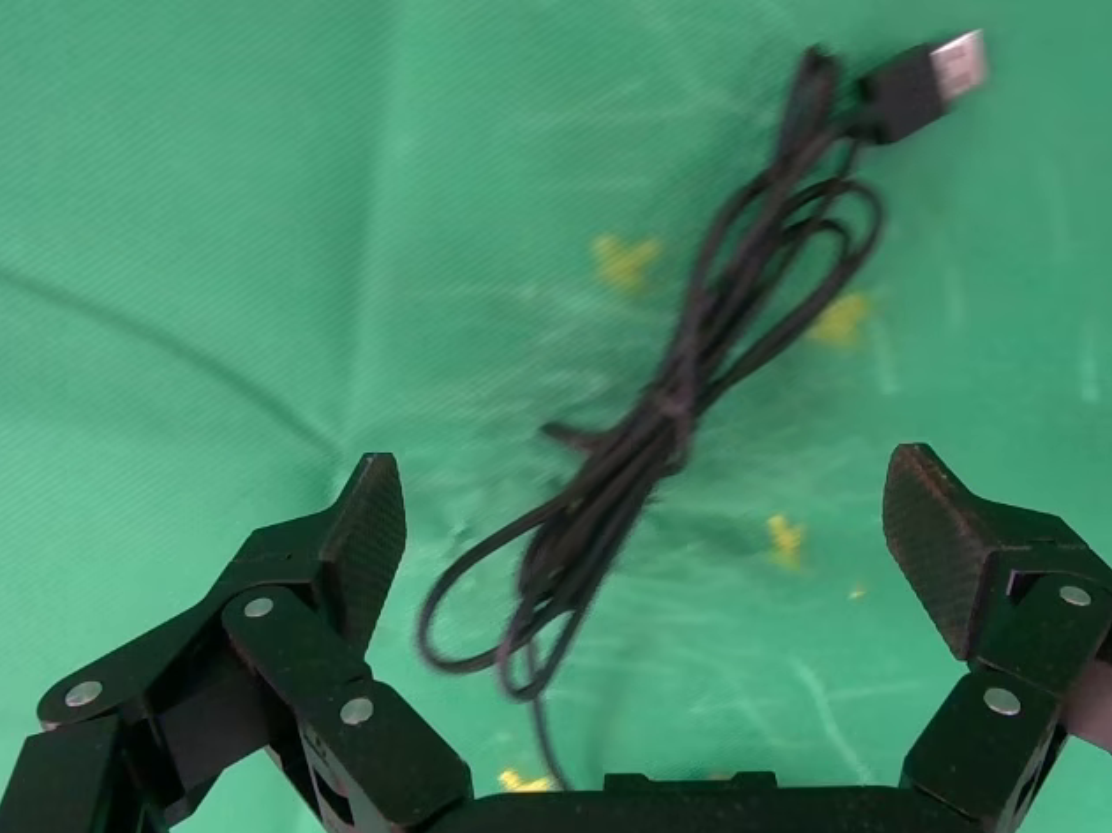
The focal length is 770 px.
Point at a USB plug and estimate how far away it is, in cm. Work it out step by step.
Position in the image: (908, 92)
Endpoints: (907, 52), (942, 115)
Apparent span = √((942 − 907)² + (115 − 52)²) = 72 px
True span ≈ 1.7 cm
Depth = focal length × true span ÷ apparent span = 770 × 1.7 ÷ 72 = 18.2 cm
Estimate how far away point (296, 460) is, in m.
0.188
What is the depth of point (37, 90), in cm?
16.1
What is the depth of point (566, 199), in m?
0.179
